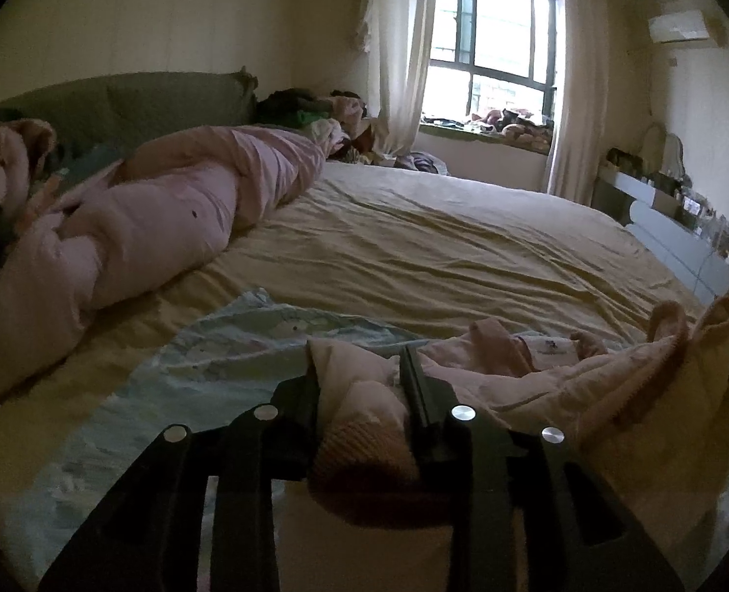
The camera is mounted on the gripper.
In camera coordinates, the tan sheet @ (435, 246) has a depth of 706 millimetres.
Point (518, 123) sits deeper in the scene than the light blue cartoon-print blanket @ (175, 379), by 1757 millimetres.
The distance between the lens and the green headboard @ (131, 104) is 741 millimetres.
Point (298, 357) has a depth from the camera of 392 millimetres.
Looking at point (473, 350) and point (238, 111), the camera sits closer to point (473, 350).
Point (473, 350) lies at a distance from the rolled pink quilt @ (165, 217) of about 543 millimetres.
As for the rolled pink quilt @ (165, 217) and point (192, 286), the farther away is point (192, 286).
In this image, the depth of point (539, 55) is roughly 2018 millimetres.
